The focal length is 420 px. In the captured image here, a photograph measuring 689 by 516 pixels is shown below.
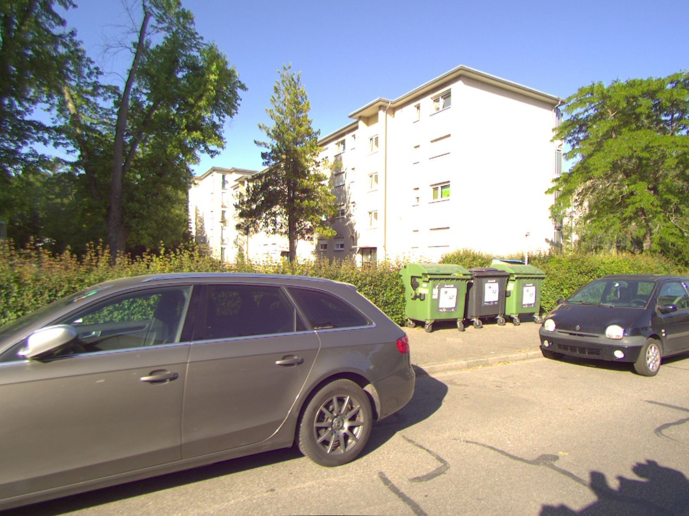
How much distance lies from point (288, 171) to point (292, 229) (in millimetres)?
5807

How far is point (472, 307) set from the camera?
9.82 metres

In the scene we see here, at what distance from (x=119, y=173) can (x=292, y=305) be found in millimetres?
19337

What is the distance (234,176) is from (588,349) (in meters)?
54.7

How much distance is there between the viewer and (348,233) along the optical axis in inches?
1369

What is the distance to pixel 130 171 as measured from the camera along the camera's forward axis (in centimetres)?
2042

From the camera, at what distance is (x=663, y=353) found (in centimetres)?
762

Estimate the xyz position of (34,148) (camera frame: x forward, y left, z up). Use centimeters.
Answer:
(1519, 1126, 384)

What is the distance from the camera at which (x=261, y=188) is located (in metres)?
28.2

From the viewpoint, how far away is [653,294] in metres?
6.69

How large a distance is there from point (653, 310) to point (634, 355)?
829 mm

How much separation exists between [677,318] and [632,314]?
3.66 feet

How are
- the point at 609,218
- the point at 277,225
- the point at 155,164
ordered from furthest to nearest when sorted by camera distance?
1. the point at 277,225
2. the point at 609,218
3. the point at 155,164

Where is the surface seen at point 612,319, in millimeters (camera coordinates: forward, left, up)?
(6356, -3953, -871)

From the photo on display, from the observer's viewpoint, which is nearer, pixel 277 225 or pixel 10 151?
pixel 10 151

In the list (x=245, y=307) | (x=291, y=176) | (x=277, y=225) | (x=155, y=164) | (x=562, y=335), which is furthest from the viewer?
(x=277, y=225)

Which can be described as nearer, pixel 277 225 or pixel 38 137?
pixel 38 137

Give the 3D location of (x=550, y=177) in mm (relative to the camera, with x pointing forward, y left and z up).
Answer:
(26134, -12537, 4710)

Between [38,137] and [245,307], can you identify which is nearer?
[245,307]

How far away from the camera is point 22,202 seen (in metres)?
13.7

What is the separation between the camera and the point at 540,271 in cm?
1089

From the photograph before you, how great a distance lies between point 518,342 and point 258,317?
18.7 ft

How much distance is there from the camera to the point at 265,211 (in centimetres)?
2795
